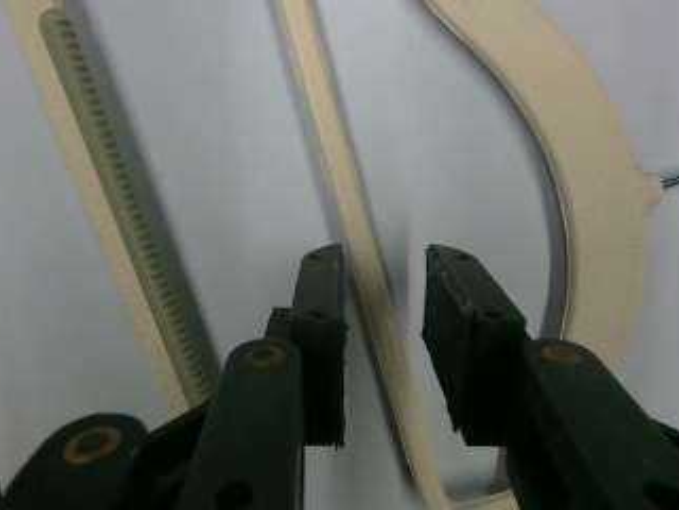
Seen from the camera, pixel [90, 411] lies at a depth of 13.2 centimetres.
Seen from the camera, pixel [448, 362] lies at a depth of 7.9 centimetres.
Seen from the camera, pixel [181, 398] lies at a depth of 10.7 centimetres.
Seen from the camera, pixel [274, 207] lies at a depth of 11.8 centimetres.
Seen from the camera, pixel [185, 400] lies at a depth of 10.7 centimetres.
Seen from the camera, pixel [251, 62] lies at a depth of 11.1 centimetres.
